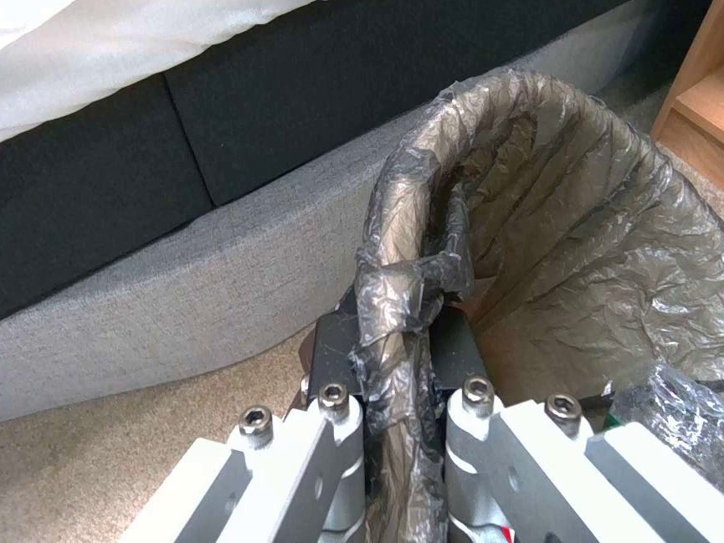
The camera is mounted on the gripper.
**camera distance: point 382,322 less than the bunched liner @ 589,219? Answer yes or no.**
yes

